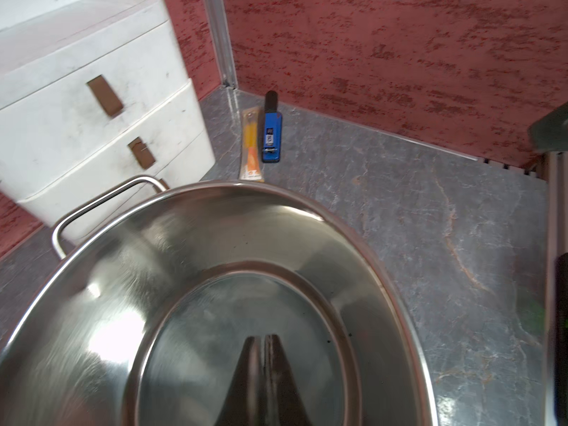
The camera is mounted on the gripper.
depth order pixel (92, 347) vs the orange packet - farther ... the orange packet
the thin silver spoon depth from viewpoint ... thin silver spoon not visible
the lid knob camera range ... no lid knob visible
